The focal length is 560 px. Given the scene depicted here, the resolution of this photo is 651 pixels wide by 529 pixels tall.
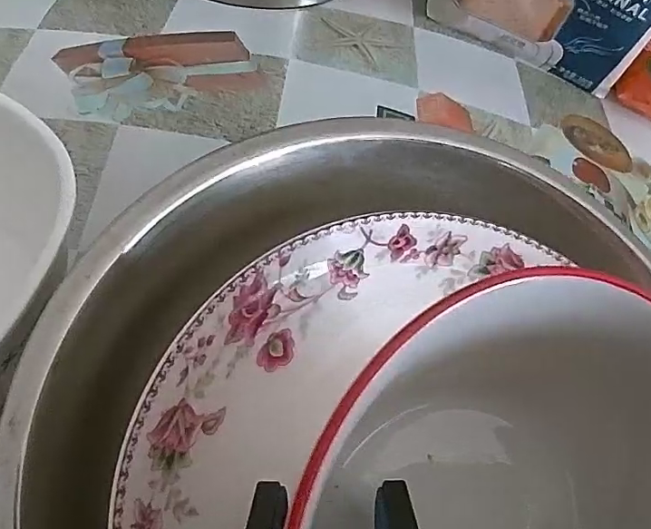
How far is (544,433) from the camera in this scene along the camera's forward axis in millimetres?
138

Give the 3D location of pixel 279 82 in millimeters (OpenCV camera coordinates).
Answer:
(-22, -88, 258)

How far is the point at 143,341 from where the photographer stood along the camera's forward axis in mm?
125

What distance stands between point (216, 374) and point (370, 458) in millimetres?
44

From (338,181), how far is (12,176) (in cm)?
10.0

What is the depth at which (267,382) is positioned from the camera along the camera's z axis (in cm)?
14.6

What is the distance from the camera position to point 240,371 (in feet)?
0.456

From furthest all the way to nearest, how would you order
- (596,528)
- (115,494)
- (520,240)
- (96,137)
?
(96,137)
(520,240)
(596,528)
(115,494)

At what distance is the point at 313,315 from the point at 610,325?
7.9cm

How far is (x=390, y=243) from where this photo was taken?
0.524ft

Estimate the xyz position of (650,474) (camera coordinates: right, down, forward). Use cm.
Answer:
(8.6, 5.2, 12.0)

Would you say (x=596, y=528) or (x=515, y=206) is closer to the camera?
(x=596, y=528)

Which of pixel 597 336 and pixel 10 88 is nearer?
pixel 597 336

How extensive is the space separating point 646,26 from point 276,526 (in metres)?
0.324

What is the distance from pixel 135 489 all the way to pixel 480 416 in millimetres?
89

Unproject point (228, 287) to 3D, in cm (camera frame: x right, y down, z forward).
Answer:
(-2.3, 0.5, 13.3)

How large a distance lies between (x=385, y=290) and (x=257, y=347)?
4.4 cm

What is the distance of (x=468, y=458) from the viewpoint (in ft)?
0.451

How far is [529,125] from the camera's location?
289 mm

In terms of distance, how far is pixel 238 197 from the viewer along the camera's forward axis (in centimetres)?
14.9

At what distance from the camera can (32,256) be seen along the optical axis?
0.188 meters

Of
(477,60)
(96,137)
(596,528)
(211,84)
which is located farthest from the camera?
(477,60)

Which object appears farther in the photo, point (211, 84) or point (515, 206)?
point (211, 84)
